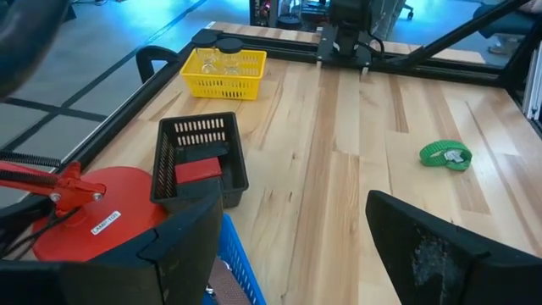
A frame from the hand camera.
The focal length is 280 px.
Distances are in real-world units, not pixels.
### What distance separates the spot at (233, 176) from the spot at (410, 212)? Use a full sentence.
Taking depth into account, the spot at (233, 176) and the spot at (410, 212) are 324 millimetres apart.

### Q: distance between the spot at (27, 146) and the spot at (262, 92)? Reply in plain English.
Straight-line distance, the spot at (27, 146) to the spot at (262, 92): 1838 millimetres.

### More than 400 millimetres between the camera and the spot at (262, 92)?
Yes

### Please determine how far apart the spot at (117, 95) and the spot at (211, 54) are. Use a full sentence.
The estimated distance from the spot at (211, 54) to the spot at (117, 95) is 1884 millimetres.

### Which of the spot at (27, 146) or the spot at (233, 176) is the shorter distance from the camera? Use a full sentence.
When the spot at (27, 146) and the spot at (233, 176) are compared by distance to the camera, the closer is the spot at (233, 176).

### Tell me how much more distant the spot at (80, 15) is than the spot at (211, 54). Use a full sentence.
Relative to the camera, the spot at (80, 15) is deeper than the spot at (211, 54) by 2660 millimetres.

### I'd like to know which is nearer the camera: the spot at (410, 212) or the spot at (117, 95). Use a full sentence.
Of the two, the spot at (410, 212) and the spot at (117, 95), the one nearest the camera is the spot at (410, 212).

